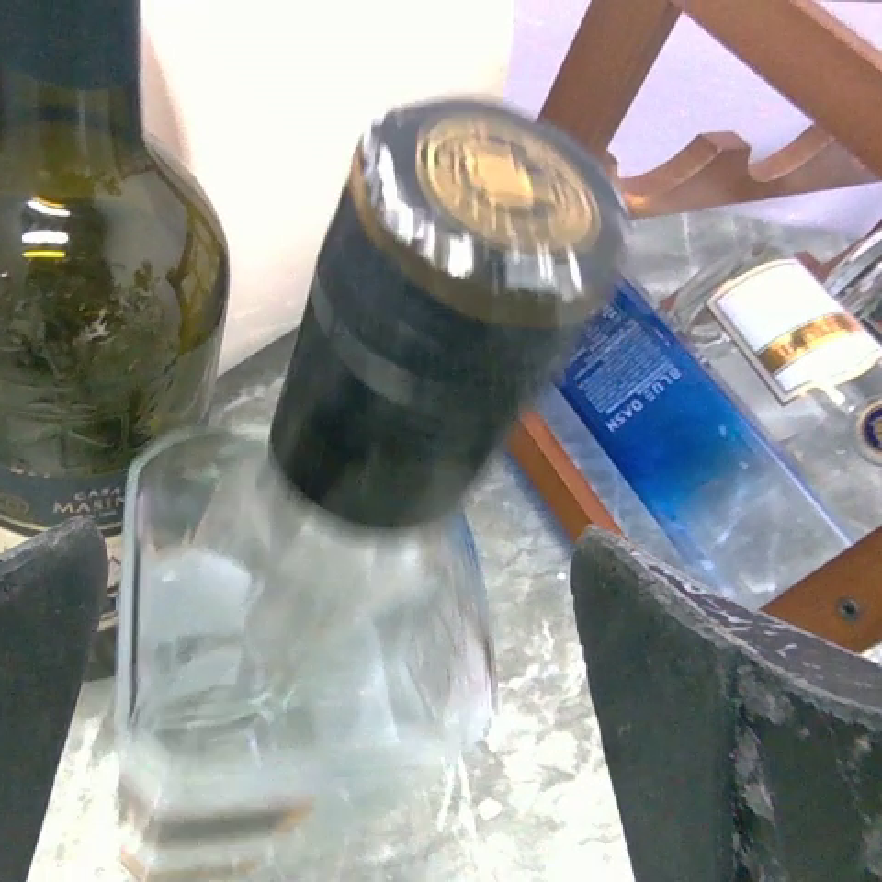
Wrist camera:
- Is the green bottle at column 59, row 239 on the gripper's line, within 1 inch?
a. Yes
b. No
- b
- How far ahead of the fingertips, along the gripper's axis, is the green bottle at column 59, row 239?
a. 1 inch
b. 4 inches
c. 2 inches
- c
